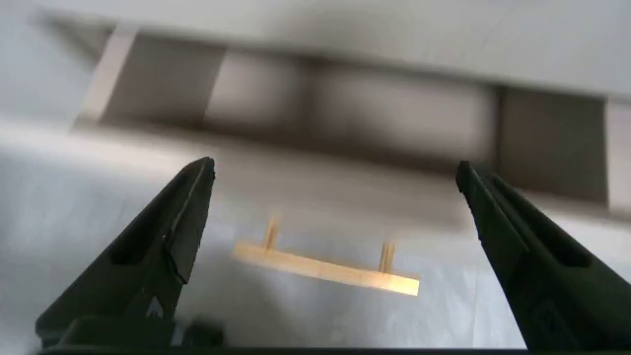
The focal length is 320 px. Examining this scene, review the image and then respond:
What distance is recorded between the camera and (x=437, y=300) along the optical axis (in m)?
0.61

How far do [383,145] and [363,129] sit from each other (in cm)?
2.7

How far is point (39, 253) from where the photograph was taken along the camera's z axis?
69.1 cm

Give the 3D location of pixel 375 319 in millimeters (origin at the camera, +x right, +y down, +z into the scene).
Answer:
(116, 268, 606)

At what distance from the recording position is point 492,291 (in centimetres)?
61.2

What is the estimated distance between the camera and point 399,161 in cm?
34.0

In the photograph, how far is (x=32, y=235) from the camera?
27.71 inches

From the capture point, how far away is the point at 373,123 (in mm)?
345

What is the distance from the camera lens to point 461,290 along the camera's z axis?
61.0cm

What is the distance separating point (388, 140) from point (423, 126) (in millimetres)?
38

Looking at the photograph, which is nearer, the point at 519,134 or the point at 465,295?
the point at 519,134

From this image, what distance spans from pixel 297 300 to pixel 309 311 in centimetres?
3.0

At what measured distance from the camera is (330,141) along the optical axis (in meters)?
0.35

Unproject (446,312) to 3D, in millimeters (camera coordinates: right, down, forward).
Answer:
(248, 253, 601)

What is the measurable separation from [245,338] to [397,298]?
302mm

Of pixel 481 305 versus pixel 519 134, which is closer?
pixel 519 134

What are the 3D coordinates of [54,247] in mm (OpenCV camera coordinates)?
(-558, 152, 693)

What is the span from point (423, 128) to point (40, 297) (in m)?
0.81

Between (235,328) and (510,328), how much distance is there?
1.694ft

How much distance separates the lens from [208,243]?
0.67 metres
